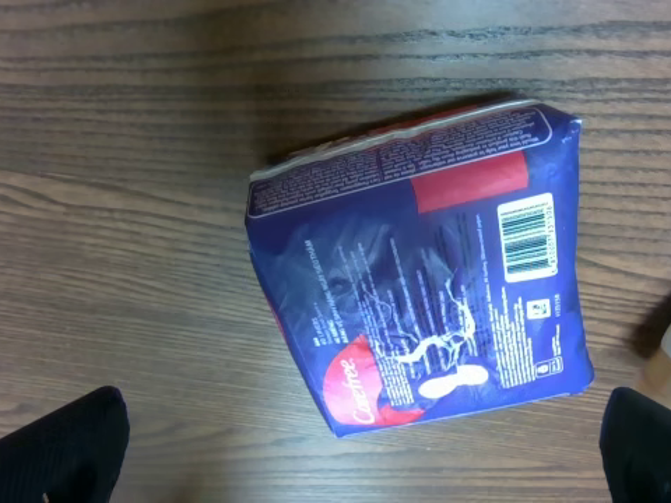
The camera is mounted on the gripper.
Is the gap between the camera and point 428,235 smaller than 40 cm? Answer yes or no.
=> yes
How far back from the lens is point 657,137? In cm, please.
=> 19.1 cm
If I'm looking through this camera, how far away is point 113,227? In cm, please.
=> 22.9 cm
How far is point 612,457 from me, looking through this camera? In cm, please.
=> 8.3 cm
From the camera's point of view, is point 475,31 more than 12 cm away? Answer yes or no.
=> yes
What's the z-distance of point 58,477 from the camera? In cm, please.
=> 7.3 cm
